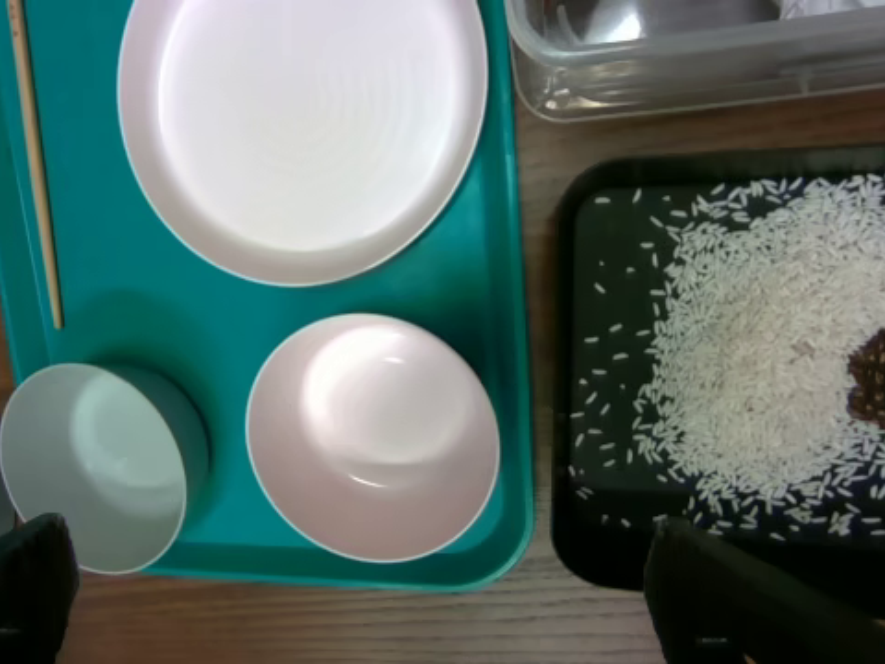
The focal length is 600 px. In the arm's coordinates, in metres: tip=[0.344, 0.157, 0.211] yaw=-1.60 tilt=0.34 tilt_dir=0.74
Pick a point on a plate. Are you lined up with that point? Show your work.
Plate: pixel (303, 102)
Spot straight below the gripper: (464, 324)
Gap right in the image ≈ -0.084 m
Gap up in the image ≈ 0.109 m
Image right, in the arm's axes = (cos(yaw), sin(yaw)) = (cos(-1.60), sin(-1.60)) = (-0.029, -1.000)
Image up, in the arm's axes = (-sin(yaw), cos(yaw)) = (1.000, -0.029)
Move = gap right * image right + gap up * image up = -0.084 * (-0.029, -1.000) + 0.109 * (1.000, -0.029) = (0.111, 0.081) m
Target = tip + move = (0.344, 0.157) + (0.111, 0.081) = (0.455, 0.238) m
Length of the move = sqrt(0.111^2 + 0.081^2) = 0.137 m
Lined up (within 0.02 m)? 0.137 >= 0.02, so no
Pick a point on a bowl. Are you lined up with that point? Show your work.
Bowl: pixel (373, 426)
Spot straight below the gripper: (464, 324)
Gap right in the image ≈ -0.043 m
Gap up in the image ≈ -0.054 m
Image right, in the arm's axes = (cos(yaw), sin(yaw)) = (cos(-1.60), sin(-1.60)) = (-0.029, -1.000)
Image up, in the arm's axes = (-sin(yaw), cos(yaw)) = (1.000, -0.029)
Move = gap right * image right + gap up * image up = -0.043 * (-0.029, -1.000) + (-0.054) * (1.000, -0.029) = (-0.053, 0.045) m
Target = tip + move = (0.344, 0.157) + (-0.053, 0.045) = (0.291, 0.202) m
Length of the move = sqrt((-0.053)^2 + 0.045^2) = 0.070 m
Lined up (within 0.02 m)? 0.070 >= 0.02, so no
